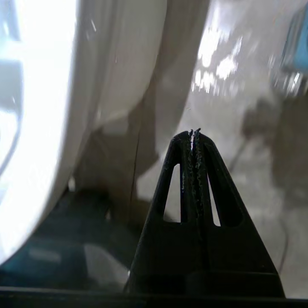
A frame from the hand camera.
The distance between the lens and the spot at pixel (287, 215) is sixty centimetres.
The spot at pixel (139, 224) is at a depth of seventy-two centimetres.
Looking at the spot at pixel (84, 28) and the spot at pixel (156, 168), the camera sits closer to the spot at pixel (84, 28).
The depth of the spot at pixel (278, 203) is sixty centimetres.
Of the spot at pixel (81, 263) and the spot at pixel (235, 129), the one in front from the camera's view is the spot at pixel (81, 263).
